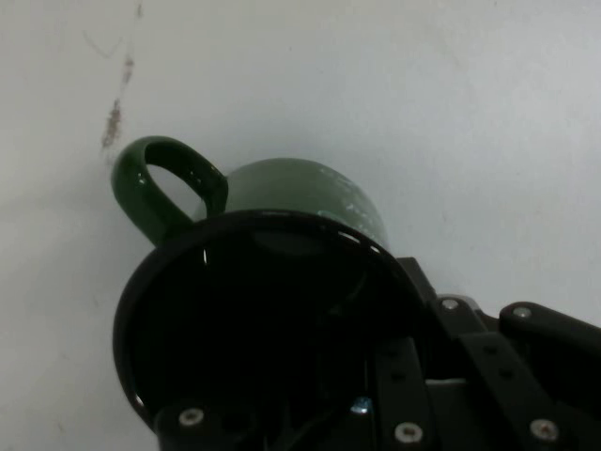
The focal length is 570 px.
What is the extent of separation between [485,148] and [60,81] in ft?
0.598

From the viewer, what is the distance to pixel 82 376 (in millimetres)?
264

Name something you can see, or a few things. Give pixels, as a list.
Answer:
- green mug [310,192]

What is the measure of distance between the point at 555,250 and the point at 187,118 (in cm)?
16.8

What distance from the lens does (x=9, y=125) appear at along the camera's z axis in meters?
0.247

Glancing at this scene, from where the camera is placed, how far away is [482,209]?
246mm

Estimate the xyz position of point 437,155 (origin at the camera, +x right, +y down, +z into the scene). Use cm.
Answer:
(5.8, -3.0, 24.3)

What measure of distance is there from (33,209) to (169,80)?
83mm

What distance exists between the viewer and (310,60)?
0.781ft

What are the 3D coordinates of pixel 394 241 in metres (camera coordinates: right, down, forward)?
(0.041, 0.008, 0.249)

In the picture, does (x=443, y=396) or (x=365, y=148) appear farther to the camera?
(x=365, y=148)

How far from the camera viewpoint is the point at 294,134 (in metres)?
0.243

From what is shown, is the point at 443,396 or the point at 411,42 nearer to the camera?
the point at 443,396

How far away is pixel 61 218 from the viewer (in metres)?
0.252

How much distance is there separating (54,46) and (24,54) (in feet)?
0.044

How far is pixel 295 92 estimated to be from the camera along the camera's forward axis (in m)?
0.240

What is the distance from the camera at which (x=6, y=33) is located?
0.241m
